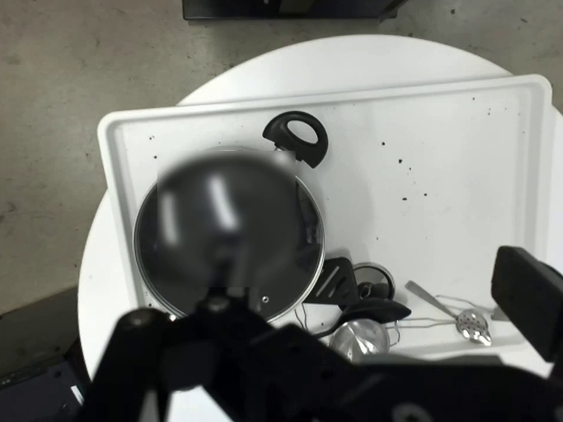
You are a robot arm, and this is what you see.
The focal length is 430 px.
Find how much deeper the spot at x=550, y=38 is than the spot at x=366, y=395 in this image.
Approximately 1.243 m
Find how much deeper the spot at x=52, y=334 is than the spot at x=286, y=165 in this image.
Approximately 0.710 m
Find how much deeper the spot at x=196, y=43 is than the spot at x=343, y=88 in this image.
Approximately 0.729 m
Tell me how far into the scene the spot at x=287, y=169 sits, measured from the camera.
Approximately 0.563 m
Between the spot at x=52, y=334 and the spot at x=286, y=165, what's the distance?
Approximately 1.064 m
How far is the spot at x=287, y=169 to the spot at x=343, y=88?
Approximately 0.148 m
